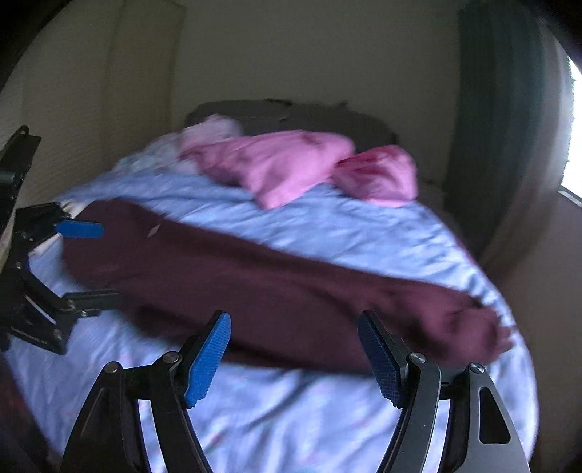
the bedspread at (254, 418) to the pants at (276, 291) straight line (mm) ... 169
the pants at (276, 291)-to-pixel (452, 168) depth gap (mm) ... 1272
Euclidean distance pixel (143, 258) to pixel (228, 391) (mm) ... 265
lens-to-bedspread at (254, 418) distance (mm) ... 186
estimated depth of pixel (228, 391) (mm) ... 208
